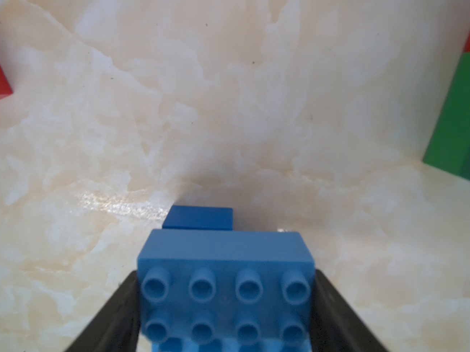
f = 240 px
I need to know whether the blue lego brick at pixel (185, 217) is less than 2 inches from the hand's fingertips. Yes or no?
yes
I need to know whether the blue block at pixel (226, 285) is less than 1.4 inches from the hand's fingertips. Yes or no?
yes
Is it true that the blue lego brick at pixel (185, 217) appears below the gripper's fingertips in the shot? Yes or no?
no
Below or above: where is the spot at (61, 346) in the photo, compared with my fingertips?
below
